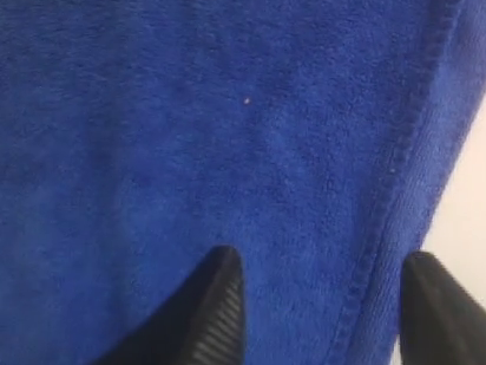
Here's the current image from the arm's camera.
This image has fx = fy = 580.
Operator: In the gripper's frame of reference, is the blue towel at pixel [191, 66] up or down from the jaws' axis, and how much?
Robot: up: 23 mm
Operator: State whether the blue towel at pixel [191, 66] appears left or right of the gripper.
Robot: left
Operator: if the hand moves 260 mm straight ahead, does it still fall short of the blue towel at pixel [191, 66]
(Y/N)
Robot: N
